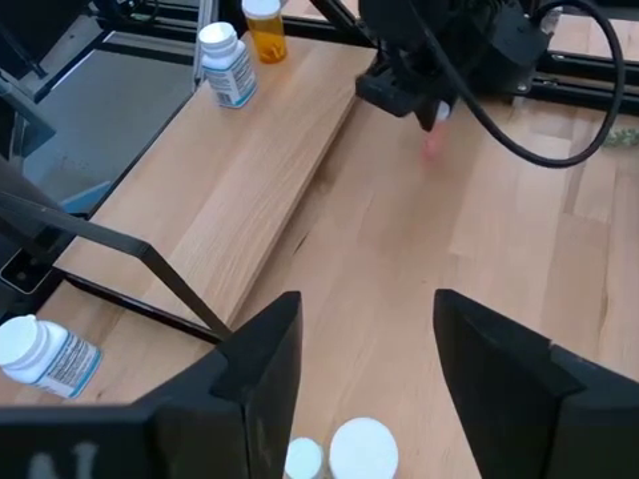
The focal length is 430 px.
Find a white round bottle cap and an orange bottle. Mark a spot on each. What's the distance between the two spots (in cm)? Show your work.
White round bottle cap: pixel (362, 451), depth ≈ 28.2 cm
Orange bottle: pixel (270, 52), depth ≈ 55.4 cm
Difference across the image ≈ 39.2 cm
Depth difference = 55.4 - 28.2 = 27.2 cm
Straight-line distance = √(difference across the image² + depth difference²) = √(39.2² + 27.2²) = 47.7 cm
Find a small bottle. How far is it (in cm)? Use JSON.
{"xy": [45, 358], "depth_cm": 34.8}
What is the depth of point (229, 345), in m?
0.074
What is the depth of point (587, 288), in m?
0.395
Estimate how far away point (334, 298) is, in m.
0.418
